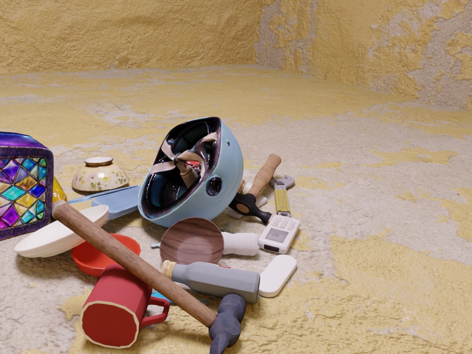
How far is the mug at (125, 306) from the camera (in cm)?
66.1
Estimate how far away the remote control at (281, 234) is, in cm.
94.8
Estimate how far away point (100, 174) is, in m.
1.110
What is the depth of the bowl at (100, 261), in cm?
81.4
